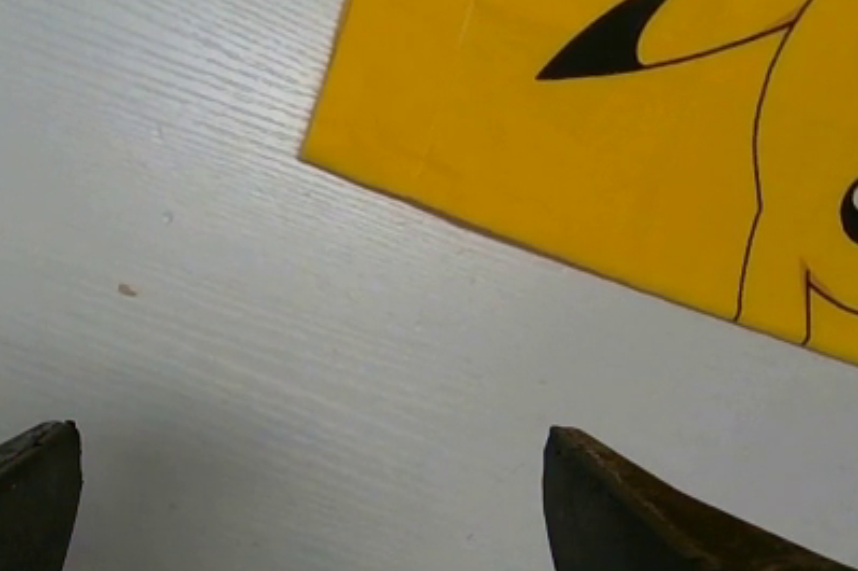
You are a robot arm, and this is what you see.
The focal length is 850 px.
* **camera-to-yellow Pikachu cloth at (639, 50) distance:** 30.9 cm.
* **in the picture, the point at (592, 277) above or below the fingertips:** Above.
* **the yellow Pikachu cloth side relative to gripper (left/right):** Right.
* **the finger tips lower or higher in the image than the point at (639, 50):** Lower.
